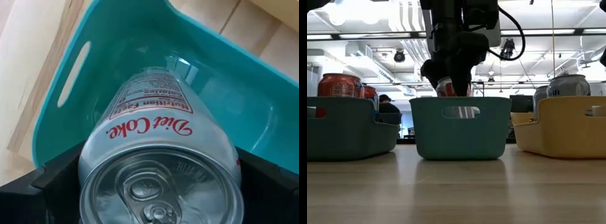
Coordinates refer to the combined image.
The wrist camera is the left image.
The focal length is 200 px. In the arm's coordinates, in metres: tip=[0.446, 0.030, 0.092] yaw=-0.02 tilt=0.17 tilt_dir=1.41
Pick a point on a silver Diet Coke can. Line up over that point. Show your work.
Silver Diet Coke can: pixel (162, 156)
Going straight down, the gripper lands at: (154, 149)
Error right in the image ≈ -0.002 m
Error up in the image ≈ 0.014 m (measured in the arm's xy plane; from this camera angle, the point appears below the landing spot)
Image right, in the arm's axes = (cos(yaw), sin(yaw)) = (cos(-0.02), sin(-0.02)) = (1.000, -0.020)
Image up, in the arm's axes = (-sin(yaw), cos(yaw)) = (0.020, 1.000)
Move = error right * image right + error up * image up = -0.002 * (1.000, -0.020) + 0.014 * (0.020, 1.000) = (-0.002, 0.014) m
Target = tip + move = (0.446, 0.030) + (-0.002, 0.014) = (0.444, 0.044) m
Distance to move = sqrt((-0.002)^2 + 0.014^2) = 0.014 m
Lined up before moving (within 0.02 m)? 0.014 < 0.02, so yes
